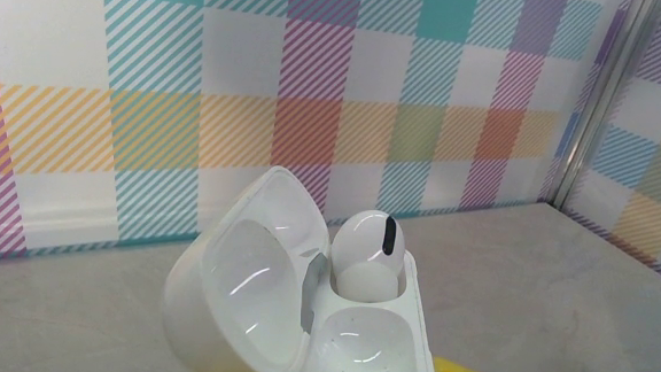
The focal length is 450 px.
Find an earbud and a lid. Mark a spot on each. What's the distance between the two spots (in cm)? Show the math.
Earbud: at (367, 249), depth ≈ 8.7 cm
Lid: at (240, 288), depth ≈ 6.0 cm
Gap across the image ≈ 1.8 cm
Depth gap = 8.7 - 6.0 = 2.7 cm
Straight-line distance = √(gap across the image² + depth gap²) = √(1.8² + 2.7²) = 3.2 cm
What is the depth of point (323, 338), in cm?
7.0
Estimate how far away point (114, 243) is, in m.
0.518
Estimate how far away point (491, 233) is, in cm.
70.3
